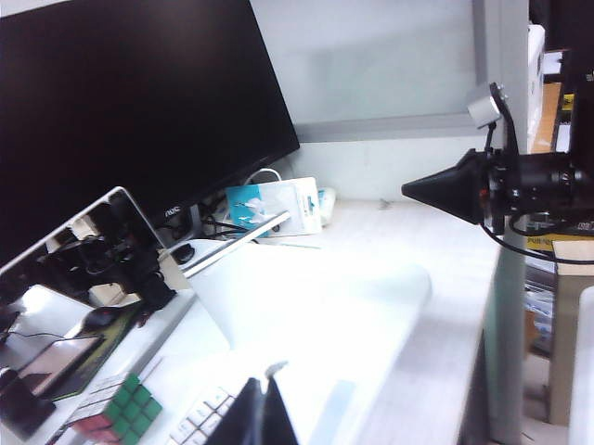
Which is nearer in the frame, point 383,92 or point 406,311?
point 406,311

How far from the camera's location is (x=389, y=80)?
71.5cm

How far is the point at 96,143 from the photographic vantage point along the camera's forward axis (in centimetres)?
58.3

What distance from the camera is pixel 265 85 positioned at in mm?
746

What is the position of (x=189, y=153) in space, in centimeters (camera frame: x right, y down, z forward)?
(-18.4, -11.2, 67.4)

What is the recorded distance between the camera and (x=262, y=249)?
0.668m

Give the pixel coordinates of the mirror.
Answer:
(75, 279)

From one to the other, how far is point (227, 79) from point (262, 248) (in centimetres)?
28.5

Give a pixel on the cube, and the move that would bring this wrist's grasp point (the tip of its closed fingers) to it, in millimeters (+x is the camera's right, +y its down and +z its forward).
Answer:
(116, 412), offset (-180, 152, 331)

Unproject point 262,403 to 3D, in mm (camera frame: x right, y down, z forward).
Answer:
(-9, 38, 90)

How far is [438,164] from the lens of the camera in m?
0.725

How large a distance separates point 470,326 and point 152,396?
0.376 meters

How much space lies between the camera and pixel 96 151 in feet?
1.918

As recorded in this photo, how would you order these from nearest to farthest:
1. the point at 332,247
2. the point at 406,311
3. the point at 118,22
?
the point at 406,311, the point at 118,22, the point at 332,247

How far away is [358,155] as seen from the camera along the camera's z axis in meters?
0.794

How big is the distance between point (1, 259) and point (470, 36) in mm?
710

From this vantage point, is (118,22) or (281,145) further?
(281,145)

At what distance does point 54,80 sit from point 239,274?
0.352 m

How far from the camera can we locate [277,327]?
51.6 cm
